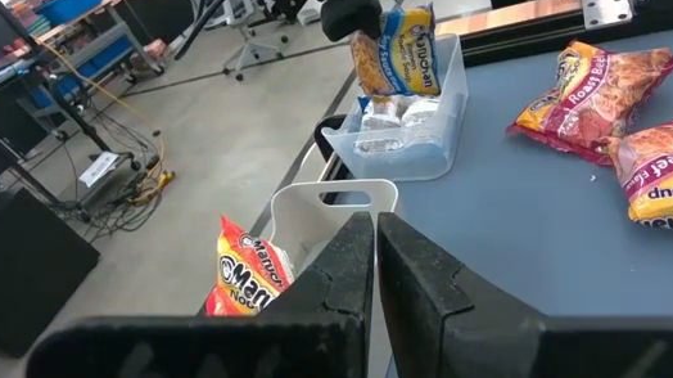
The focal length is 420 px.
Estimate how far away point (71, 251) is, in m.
2.16
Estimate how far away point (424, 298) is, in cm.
6.5
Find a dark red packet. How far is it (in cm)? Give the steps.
Position in the image: (590, 95)
Edges: (557, 68), (630, 117)
Span in the image = sqrt((630 - 557)^2 + (117 - 68)^2) = 88 px
True span ≈ 8.6 cm
Depth = focal length * true span / span in the image = 420 * 8.6 / 88 = 41.0 cm
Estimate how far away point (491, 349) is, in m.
0.04
